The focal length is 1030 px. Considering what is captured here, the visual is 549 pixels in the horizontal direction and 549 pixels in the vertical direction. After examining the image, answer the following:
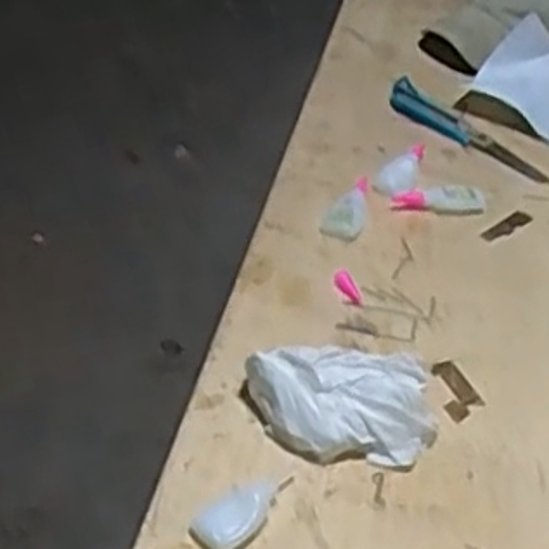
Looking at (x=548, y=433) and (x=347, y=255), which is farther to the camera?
(x=347, y=255)

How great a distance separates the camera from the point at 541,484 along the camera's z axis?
85.6 cm

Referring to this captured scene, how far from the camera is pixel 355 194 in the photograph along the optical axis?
1.110 m

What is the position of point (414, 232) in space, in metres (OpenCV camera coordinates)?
(0.152, -0.044, 1.127)

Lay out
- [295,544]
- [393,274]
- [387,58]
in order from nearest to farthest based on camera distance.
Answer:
[295,544]
[393,274]
[387,58]

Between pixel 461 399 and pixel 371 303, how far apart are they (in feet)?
0.457

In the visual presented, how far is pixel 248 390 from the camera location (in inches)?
34.43

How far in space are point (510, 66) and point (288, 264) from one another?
1.568 feet

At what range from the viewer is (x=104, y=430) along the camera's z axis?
2.056 meters

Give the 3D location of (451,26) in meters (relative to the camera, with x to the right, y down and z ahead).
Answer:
(0.239, -0.333, 1.438)

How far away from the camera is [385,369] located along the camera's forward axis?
2.894 ft

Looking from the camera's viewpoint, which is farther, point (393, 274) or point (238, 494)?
point (393, 274)

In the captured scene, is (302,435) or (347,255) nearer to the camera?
(302,435)

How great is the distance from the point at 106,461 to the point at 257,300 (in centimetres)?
108.6

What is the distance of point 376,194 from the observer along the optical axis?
1.145m

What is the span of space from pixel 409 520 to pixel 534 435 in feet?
0.515

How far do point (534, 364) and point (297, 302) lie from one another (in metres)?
0.233

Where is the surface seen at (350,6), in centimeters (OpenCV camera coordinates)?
(11.0, -38.4, 153.4)

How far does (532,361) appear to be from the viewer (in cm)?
97.0

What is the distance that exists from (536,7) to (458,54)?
12.9 centimetres

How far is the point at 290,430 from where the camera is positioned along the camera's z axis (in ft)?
2.776

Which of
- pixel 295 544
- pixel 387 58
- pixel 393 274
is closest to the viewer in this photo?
pixel 295 544

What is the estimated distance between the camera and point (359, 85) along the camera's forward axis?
1386mm
